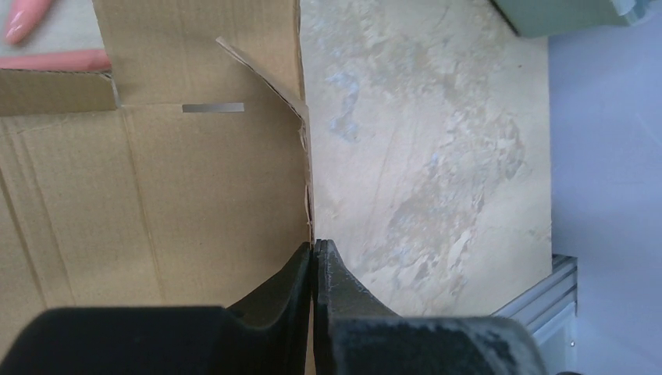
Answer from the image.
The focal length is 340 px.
- range to point <635, 273>: 18.5 inches
- range to point <8, 183>: 6.4 inches
- range to point <293, 276>: 4.1 inches
- range to point <394, 148>: 12.2 inches
- range to point <372, 263>: 12.0 inches
- range to point <35, 136>: 6.5 inches
- measured depth of point <624, 69>: 17.1 inches
